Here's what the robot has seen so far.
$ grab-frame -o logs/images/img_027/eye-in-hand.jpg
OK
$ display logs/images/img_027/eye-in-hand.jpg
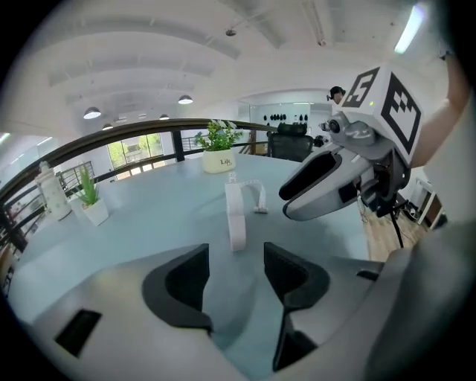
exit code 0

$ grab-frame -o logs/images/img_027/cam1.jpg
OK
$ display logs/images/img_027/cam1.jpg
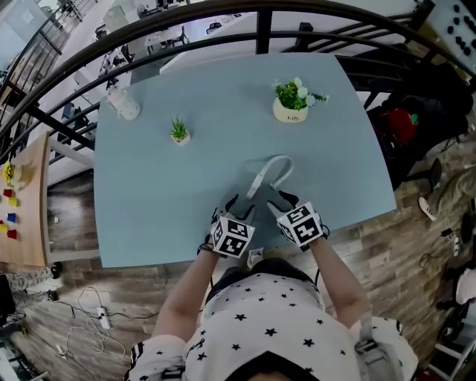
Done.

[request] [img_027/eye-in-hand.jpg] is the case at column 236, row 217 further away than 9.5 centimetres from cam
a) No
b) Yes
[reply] b
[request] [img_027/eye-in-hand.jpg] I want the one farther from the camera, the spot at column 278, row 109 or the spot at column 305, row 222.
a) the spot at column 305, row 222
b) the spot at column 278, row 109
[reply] b
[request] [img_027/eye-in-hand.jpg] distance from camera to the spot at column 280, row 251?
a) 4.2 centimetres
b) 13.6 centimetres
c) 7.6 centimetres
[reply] c
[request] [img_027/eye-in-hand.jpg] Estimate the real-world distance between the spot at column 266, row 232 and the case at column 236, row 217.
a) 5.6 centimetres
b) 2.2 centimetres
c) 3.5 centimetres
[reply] a
